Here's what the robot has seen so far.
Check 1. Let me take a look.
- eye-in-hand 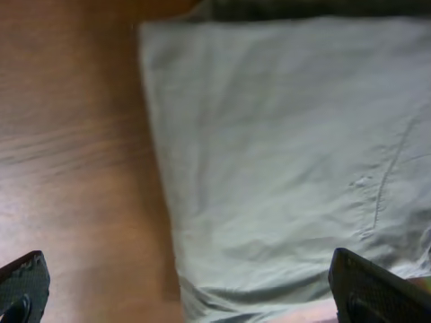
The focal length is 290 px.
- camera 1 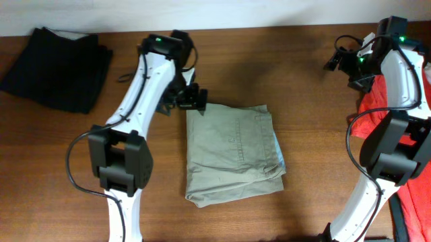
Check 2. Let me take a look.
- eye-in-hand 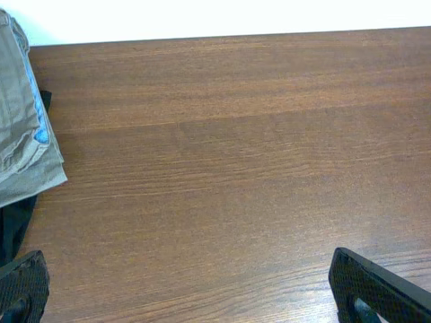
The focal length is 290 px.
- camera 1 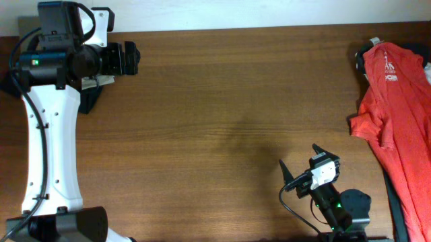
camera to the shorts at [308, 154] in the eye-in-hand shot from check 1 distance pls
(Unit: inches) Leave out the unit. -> 9.0
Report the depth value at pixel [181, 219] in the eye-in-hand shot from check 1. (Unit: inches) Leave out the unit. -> 8.9
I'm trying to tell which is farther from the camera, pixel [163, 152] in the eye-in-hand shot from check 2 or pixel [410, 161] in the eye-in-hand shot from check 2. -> pixel [410, 161] in the eye-in-hand shot from check 2
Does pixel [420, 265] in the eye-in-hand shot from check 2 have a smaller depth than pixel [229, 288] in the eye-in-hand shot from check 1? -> no
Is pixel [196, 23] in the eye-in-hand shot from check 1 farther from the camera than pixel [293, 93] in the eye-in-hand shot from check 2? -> no
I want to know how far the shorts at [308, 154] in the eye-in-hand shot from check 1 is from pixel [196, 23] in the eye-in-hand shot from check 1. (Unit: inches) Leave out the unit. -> 5.0
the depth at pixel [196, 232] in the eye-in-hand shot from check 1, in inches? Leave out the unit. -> 9.4
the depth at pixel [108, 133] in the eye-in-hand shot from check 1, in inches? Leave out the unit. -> 7.3
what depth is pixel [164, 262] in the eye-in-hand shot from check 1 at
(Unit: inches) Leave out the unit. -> 10.4
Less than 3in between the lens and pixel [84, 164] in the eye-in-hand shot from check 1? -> no
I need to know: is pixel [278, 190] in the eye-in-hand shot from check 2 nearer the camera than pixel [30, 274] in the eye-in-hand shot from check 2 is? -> no
